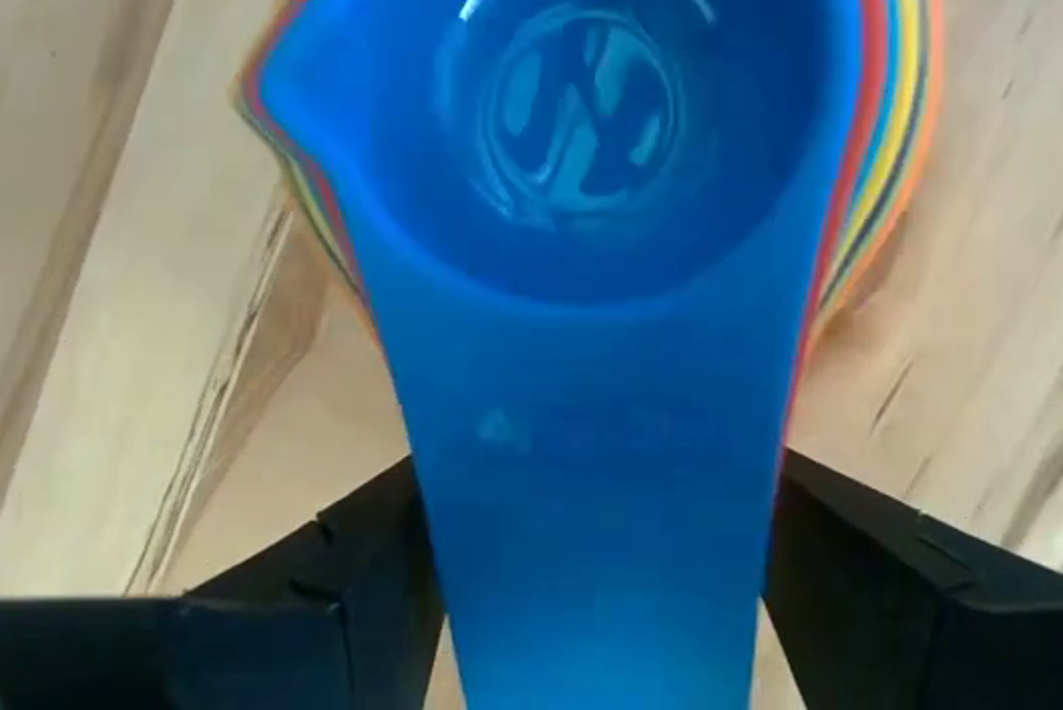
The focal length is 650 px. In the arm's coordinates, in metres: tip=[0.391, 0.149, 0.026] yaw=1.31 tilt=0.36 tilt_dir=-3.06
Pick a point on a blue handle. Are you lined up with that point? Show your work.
Blue handle: at (589, 449)
Spot straight below the gripper: (605, 461)
Error right in the image ≈ -0.001 m
Error up in the image ≈ 0.008 m
Image right, in the arm's axes = (cos(yaw), sin(yaw)) = (cos(1.31), sin(1.31)) = (0.258, 0.966)
Image up, in the arm's axes = (-sin(yaw), cos(yaw)) = (-0.966, 0.258)
Move = error right × image right + error up × image up = -0.001 × (0.258, 0.966) + 0.008 × (-0.966, 0.258) = (-0.008, 0.001) m
New position = tip + move = (0.391, 0.149) + (-0.008, 0.001) = (0.383, 0.150) m
Distance to move = √((-0.008)² + 0.001²) = 0.008 m
Lined up (within 0.02 m)? 0.008 < 0.02, so yes
